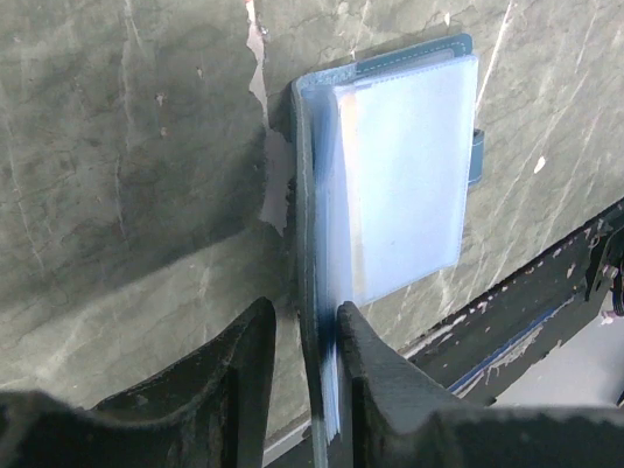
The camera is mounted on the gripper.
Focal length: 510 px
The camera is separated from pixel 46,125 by 12.4 centimeters.
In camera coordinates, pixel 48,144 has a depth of 12.6 centimeters.
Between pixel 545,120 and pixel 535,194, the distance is 4.7 centimeters.
